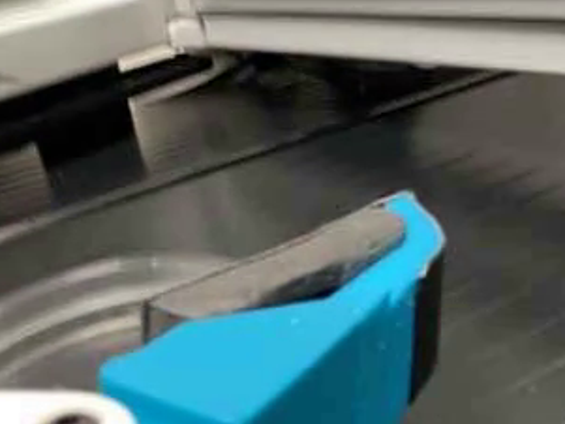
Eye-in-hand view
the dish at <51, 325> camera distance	266 mm
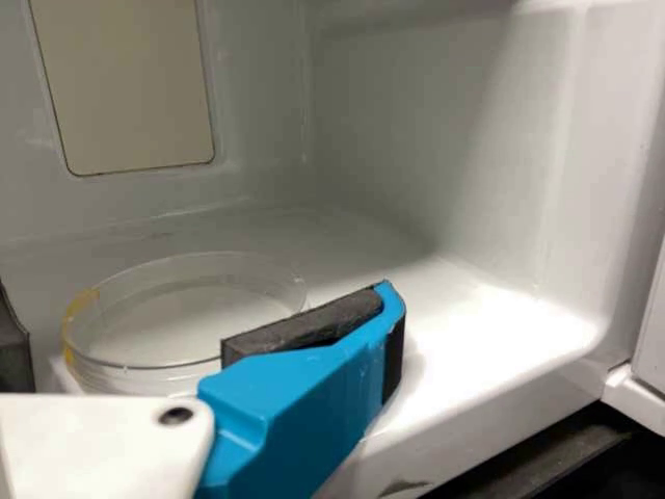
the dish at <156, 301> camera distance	223 mm
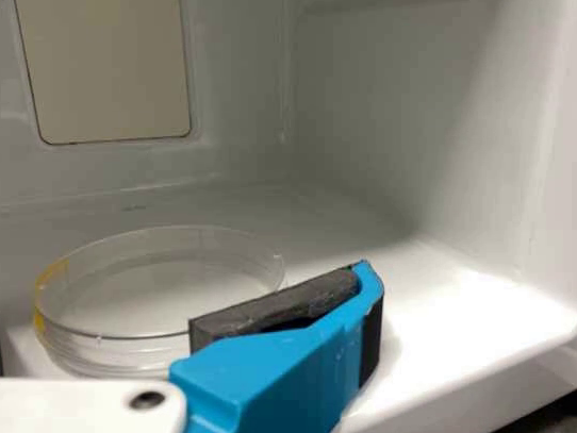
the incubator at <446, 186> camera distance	228 mm
